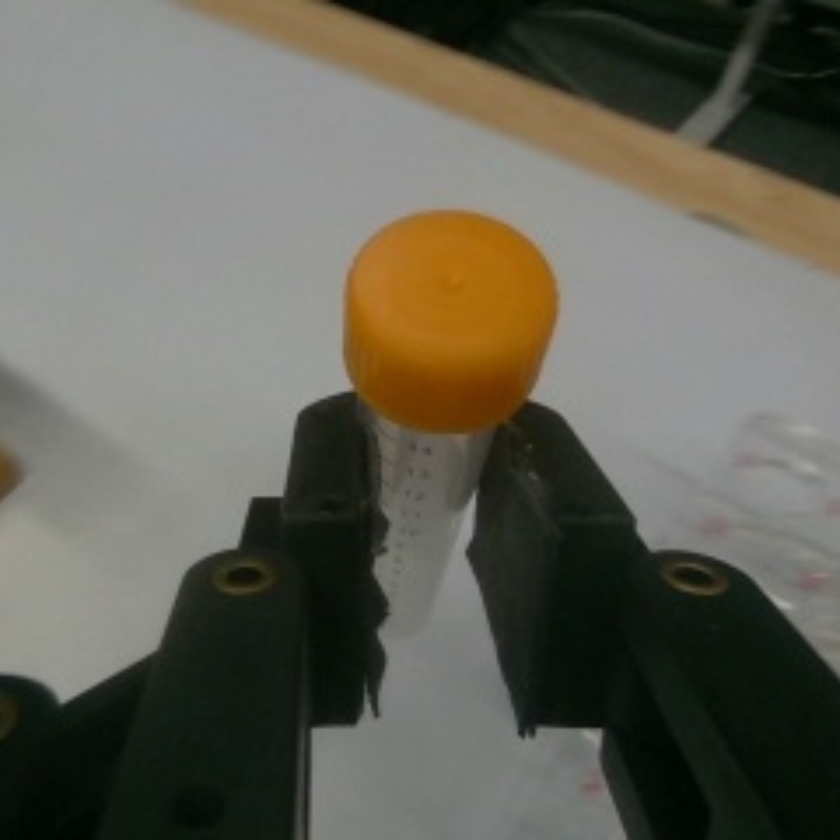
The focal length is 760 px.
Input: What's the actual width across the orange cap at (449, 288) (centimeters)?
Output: It measures about 1.6 centimeters.
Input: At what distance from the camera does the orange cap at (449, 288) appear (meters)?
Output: The depth is 0.059 meters.
